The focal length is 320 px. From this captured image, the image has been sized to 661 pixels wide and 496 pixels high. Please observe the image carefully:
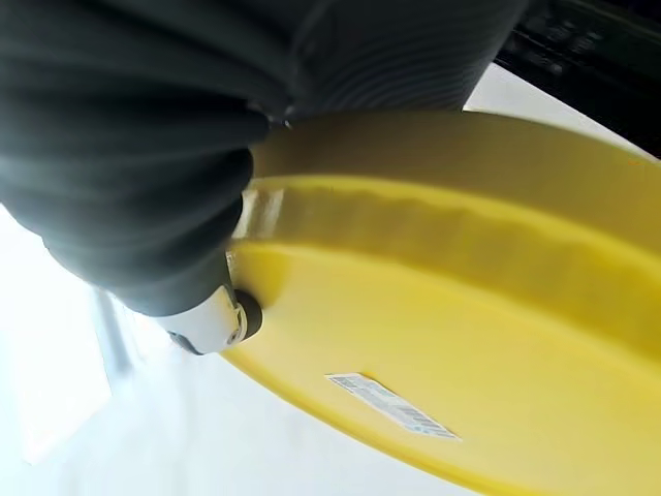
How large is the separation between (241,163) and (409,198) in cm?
3.5

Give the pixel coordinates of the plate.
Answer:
[434, 342]

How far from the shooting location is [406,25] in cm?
8.4

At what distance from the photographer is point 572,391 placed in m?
0.097

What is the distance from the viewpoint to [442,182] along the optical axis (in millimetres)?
63

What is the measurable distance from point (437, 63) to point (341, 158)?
0.048 metres

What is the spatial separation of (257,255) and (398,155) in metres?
0.056

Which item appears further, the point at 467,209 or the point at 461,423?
the point at 461,423

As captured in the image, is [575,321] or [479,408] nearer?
[575,321]

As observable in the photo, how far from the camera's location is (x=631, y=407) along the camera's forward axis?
87 millimetres

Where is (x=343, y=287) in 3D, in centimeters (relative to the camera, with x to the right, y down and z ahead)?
(0.9, 0.7, 10.2)

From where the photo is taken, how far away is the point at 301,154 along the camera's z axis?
81 mm

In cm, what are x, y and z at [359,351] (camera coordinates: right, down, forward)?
(1.9, 3.6, 13.5)

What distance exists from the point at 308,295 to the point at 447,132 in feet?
0.224

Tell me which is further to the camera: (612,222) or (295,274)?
(295,274)

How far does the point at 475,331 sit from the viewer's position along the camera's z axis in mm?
94

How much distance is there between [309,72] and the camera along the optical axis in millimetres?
72

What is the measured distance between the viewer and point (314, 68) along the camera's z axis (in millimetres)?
75
